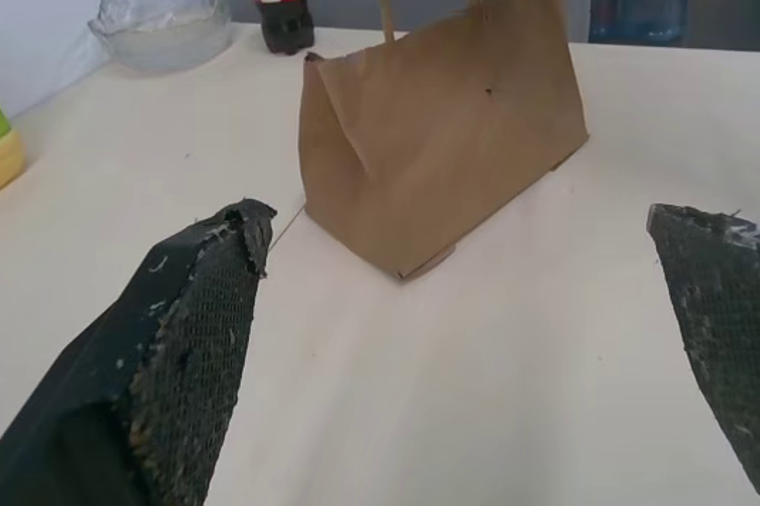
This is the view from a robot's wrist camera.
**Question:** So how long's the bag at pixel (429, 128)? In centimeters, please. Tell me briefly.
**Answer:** Probably 21.3 cm.

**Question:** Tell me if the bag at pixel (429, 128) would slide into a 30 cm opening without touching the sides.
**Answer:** Yes

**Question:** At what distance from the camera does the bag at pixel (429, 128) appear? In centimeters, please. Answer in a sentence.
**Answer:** It's roughly 34.7 cm from the lens.

